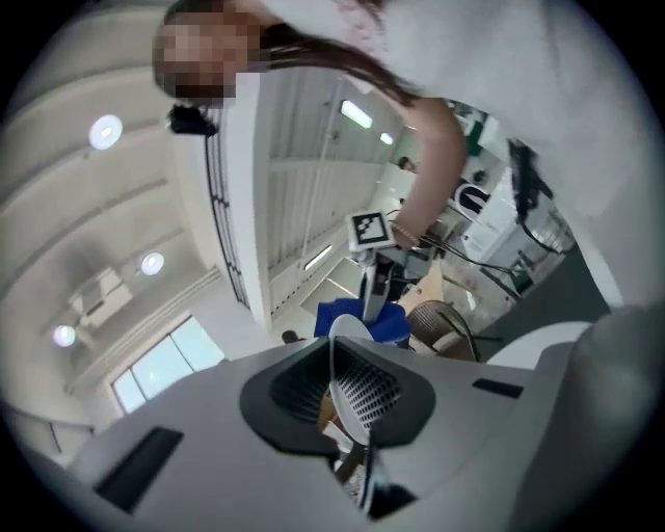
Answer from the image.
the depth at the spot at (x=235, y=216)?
171.0 centimeters
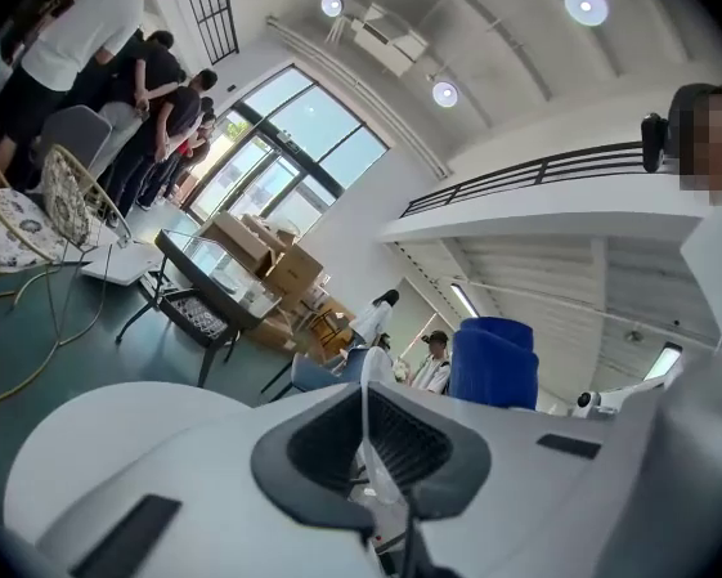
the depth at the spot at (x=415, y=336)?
529.9 centimeters
